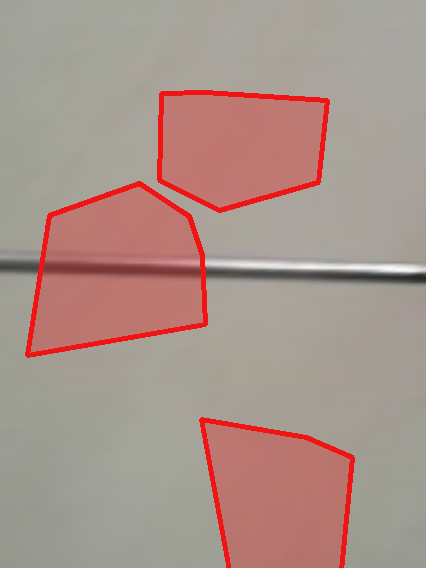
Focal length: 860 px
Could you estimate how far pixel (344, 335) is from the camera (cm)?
27.7 cm

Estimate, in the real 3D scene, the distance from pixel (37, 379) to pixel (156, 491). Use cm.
5.3 cm

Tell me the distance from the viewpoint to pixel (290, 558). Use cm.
27.2 cm

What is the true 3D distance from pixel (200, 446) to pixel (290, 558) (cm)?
4.5 cm

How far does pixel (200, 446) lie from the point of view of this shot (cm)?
27.7 cm

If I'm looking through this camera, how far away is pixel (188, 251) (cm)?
28.3 cm

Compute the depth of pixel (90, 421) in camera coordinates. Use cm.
28.0 cm

